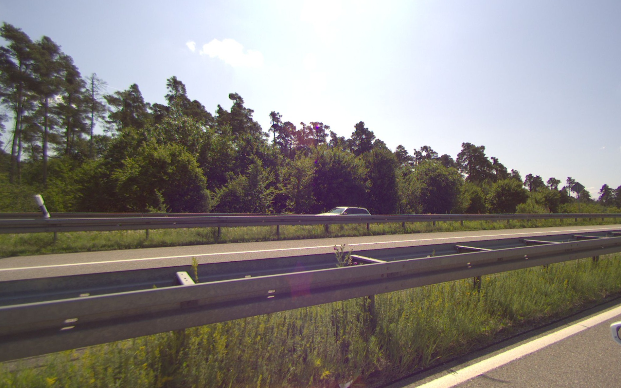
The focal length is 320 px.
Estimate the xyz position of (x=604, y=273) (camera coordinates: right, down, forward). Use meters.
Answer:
(5.43, 1.41, 5.88)

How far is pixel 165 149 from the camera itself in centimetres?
2395

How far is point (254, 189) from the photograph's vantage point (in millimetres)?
29590

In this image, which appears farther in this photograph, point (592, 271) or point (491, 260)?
point (592, 271)

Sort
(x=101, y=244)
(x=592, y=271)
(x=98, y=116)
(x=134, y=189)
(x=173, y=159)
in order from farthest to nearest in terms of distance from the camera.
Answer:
(x=98, y=116)
(x=173, y=159)
(x=134, y=189)
(x=101, y=244)
(x=592, y=271)

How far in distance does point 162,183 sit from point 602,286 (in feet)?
82.0

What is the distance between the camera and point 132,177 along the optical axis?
21.8 m

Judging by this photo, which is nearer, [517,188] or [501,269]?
[501,269]

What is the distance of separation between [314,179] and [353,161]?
16.2 ft

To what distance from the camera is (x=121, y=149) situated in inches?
1250

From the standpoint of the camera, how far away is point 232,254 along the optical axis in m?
7.40

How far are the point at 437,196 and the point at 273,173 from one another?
22.4m

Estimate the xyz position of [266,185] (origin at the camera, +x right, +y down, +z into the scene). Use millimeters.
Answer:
(-4825, -831, 35372)

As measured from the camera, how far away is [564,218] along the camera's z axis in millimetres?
21698

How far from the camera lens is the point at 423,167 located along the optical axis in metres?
44.5

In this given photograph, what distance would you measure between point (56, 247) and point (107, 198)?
24852mm

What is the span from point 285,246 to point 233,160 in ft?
88.5

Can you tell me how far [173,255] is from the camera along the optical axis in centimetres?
713

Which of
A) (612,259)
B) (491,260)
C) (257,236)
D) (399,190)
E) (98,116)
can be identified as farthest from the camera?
(98,116)

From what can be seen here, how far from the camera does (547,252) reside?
507 centimetres

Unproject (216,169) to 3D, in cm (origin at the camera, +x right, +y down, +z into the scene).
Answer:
(-913, -226, 3145)

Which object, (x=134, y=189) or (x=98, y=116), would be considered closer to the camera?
(x=134, y=189)

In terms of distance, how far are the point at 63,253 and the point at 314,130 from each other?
5723 cm
